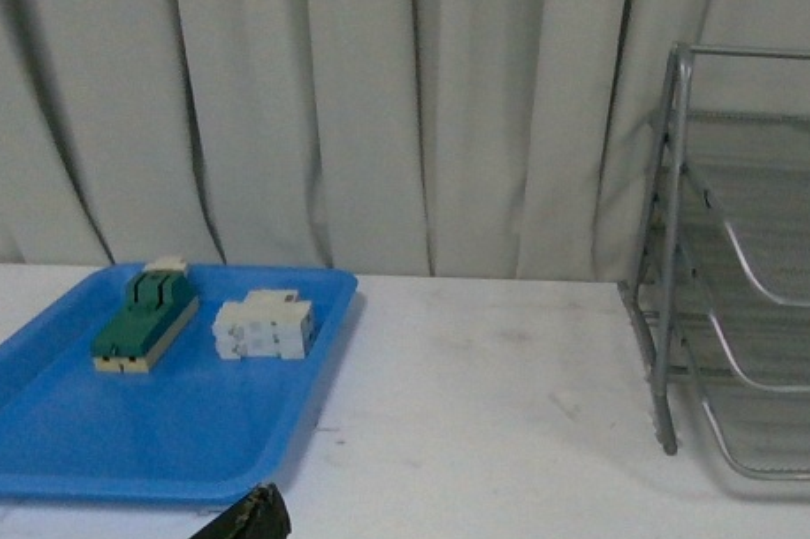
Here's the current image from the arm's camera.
The camera is separated from the blue tray seen at <30, 425> by 21.2 inches.
The camera is separated from the white component seen at <271, 322> by 24.3 inches.
The width of the white component seen at <271, 322> is 3.3 inches.
